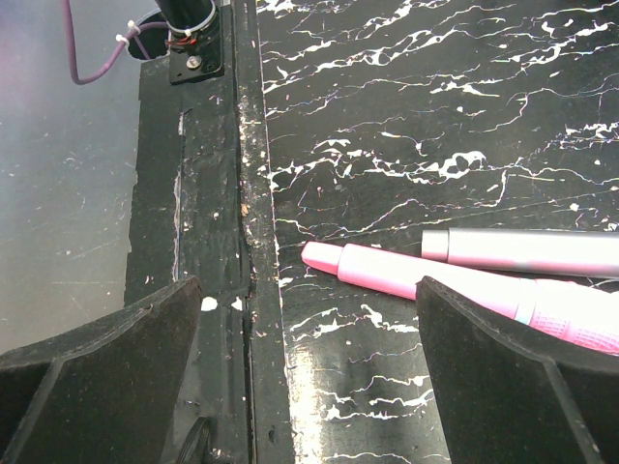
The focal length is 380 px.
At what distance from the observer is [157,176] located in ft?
1.357

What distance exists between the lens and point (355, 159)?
37.1 cm

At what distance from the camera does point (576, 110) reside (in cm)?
34.4

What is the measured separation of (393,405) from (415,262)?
109 millimetres

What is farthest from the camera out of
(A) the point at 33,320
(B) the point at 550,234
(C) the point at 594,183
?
(A) the point at 33,320

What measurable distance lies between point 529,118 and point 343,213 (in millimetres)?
195

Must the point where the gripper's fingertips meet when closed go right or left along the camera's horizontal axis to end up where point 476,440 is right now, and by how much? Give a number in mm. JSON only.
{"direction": "right", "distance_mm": 44}

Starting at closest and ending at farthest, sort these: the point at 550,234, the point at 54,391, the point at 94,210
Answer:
1. the point at 54,391
2. the point at 550,234
3. the point at 94,210

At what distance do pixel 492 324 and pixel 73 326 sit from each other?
388 millimetres

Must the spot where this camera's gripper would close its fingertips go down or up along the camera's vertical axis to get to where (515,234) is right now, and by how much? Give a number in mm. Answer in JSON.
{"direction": "up", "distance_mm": 21}

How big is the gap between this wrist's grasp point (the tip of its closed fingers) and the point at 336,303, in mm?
178

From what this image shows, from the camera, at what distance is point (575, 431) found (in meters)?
0.061

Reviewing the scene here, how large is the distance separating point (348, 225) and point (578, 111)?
0.236 meters

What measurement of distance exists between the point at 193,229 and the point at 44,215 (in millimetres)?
193

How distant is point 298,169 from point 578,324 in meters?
0.262

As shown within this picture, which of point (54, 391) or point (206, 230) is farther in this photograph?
point (206, 230)

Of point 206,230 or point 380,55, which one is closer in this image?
point 206,230

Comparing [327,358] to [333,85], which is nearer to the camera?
[327,358]

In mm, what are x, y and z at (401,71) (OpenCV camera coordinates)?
(98, -176, 402)

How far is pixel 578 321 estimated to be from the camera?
0.799 ft

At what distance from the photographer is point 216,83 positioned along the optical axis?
455mm

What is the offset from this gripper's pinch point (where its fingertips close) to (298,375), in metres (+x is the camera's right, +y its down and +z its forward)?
(-0.008, 0.093, 0.156)

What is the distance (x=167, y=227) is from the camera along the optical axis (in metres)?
0.385

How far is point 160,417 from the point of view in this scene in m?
0.110

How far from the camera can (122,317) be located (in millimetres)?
99

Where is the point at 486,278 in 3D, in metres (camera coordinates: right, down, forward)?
(0.128, 0.031, 0.274)

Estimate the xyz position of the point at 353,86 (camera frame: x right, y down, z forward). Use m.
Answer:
(0.047, -0.161, 0.407)
